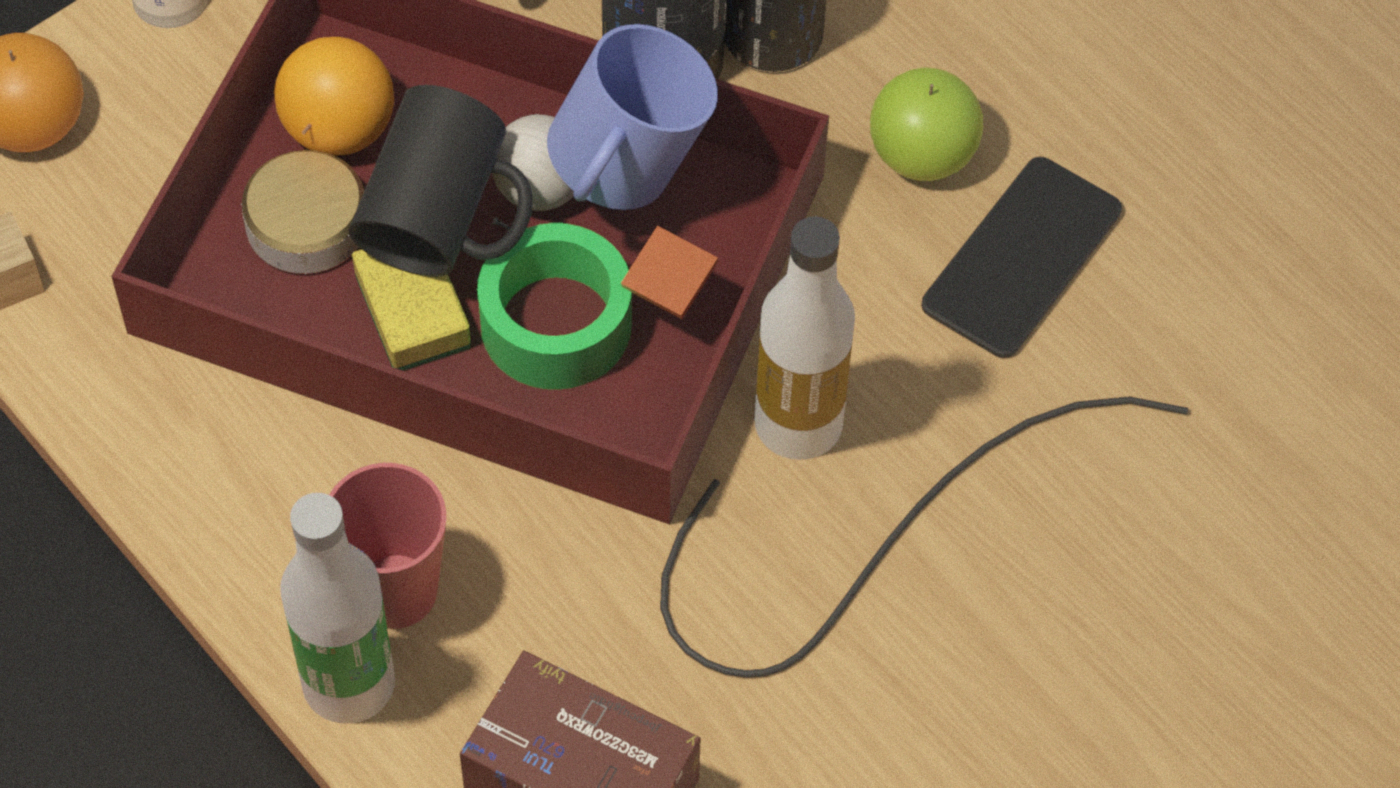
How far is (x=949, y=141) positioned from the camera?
2.160 metres

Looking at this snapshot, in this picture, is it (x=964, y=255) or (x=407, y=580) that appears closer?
(x=407, y=580)

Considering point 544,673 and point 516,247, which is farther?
point 516,247

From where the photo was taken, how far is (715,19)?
2.182 m

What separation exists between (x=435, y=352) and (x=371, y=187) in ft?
0.400

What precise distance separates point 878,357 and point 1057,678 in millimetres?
264

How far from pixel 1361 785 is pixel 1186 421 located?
0.921 ft

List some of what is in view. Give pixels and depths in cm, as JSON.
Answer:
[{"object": "phone", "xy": [1021, 257], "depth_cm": 217.4}, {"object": "tile", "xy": [669, 272], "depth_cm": 210.0}]

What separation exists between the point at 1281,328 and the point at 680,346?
0.416 m

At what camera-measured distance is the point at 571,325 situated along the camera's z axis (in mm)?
2147

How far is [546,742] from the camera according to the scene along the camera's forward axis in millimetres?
1921

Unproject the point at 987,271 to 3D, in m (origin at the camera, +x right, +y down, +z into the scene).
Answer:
(0.200, -0.085, 2.168)

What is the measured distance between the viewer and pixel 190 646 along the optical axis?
9.194 feet

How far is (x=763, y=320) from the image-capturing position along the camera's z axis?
1992 millimetres

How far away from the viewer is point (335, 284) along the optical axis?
2160 millimetres

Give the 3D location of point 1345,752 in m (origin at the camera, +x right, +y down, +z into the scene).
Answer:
(0.414, 0.230, 2.002)

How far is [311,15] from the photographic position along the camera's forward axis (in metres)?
2.274
